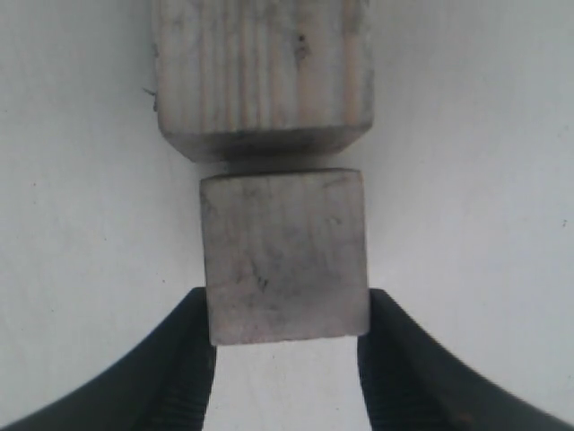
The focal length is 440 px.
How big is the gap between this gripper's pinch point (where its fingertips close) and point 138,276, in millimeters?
56

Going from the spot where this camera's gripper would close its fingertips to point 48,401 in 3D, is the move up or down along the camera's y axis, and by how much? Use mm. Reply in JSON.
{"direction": "down", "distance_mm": 34}

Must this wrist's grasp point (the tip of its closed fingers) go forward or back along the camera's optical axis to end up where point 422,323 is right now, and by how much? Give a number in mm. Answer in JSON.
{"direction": "forward", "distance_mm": 29}

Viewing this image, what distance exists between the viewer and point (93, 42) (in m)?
0.148

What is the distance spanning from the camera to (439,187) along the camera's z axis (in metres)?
0.151

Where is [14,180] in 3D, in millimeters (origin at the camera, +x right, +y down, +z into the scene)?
(-89, -6, 147)

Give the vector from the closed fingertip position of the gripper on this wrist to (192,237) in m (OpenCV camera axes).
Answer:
(-0.031, -0.019, 0.028)

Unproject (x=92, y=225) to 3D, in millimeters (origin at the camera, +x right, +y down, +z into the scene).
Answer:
(-64, 9, 147)

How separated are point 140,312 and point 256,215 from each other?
7.4cm

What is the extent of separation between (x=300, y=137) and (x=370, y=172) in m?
0.051

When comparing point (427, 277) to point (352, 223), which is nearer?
point (352, 223)

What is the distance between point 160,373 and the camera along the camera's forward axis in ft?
0.245

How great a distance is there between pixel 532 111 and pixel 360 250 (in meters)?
0.096

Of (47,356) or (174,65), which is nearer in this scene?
(174,65)

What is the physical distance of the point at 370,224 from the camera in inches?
5.89

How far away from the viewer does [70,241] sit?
147 mm

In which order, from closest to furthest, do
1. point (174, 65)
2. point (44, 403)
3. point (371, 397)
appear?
point (371, 397) < point (174, 65) < point (44, 403)

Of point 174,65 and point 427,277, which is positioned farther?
point 427,277

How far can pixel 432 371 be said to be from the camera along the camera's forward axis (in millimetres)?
75

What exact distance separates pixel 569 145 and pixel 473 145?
33 mm

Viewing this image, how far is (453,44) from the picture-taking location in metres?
0.152

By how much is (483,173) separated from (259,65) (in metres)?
0.095

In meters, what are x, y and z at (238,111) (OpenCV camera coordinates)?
(-0.010, -0.018, 0.094)

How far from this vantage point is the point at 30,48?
0.148m

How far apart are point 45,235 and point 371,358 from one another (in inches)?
4.38

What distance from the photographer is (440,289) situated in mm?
150

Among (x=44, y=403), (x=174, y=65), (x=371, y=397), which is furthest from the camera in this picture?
(x=44, y=403)
